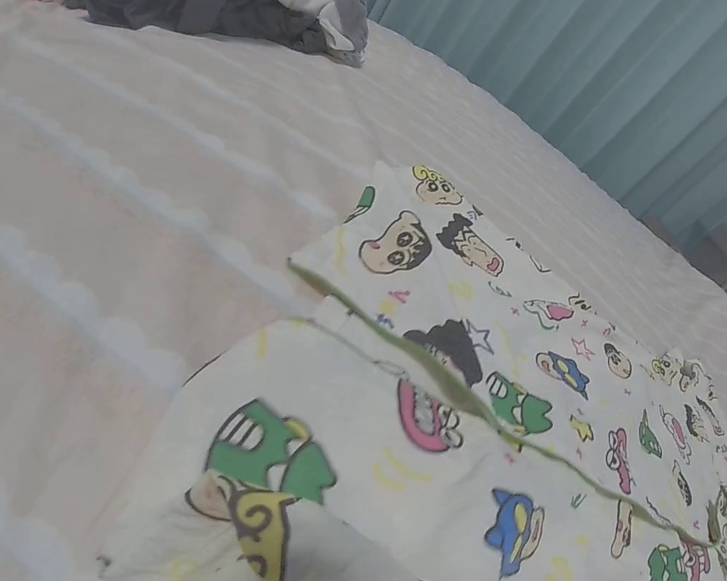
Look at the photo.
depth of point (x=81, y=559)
~3.2 in
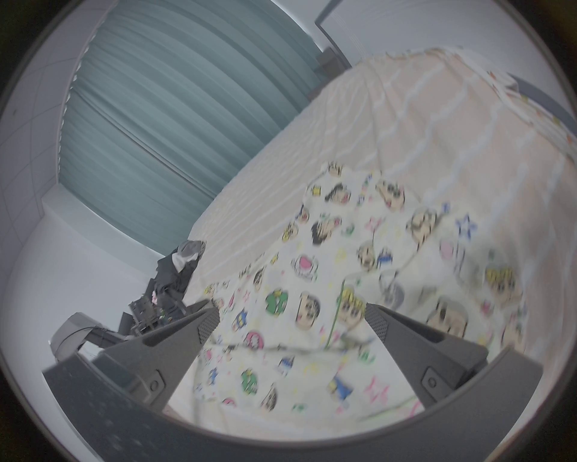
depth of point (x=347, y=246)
~8.5 in
